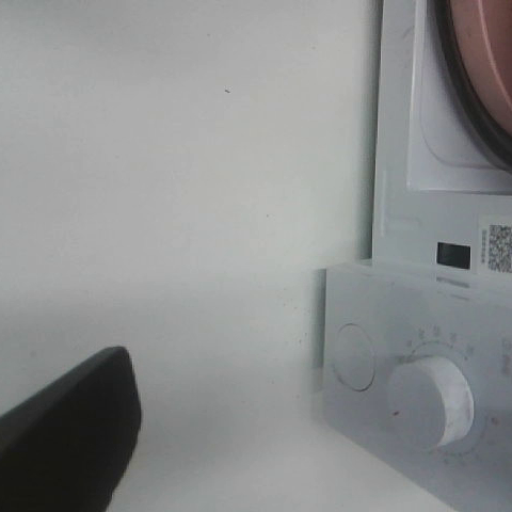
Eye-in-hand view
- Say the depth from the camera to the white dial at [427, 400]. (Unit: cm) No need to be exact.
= 22
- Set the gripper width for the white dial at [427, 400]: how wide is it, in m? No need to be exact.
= 0.04
